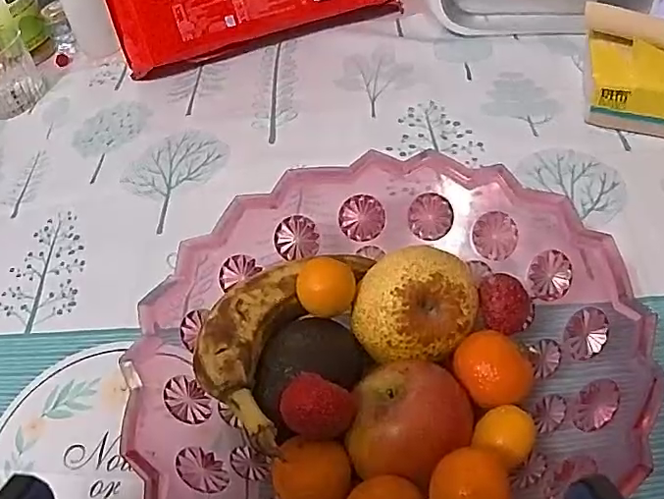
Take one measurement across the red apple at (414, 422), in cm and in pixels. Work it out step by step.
Real size ~ 5.8 cm
Edge pixels: (357, 413), (472, 433)
Apparent size = sqrt((472 - 357)**2 + (433 - 413)**2) = 117 px
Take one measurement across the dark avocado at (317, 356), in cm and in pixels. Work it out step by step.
Real size ~ 5.9 cm
Edge pixels: (254, 384), (355, 341)
Apparent size = sqrt((355 - 254)**2 + (384 - 341)**2) = 110 px
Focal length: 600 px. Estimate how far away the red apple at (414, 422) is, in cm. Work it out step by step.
Distance from the camera = focal length * real size / apparent size = 600 * 5.8 / 117 = 29.7 cm
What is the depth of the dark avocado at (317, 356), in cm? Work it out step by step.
Distance from the camera = focal length * real size / apparent size = 600 * 5.9 / 110 = 32.2 cm
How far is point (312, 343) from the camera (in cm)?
31.8
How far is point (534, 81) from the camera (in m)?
0.504
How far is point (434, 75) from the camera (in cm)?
53.0
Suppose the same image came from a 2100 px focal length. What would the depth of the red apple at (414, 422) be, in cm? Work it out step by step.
Distance from the camera = focal length * real size / apparent size = 2100 * 5.8 / 117 = 104.1 cm
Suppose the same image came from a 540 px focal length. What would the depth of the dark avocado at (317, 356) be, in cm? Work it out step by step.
Distance from the camera = focal length * real size / apparent size = 540 * 5.9 / 110 = 29.0 cm
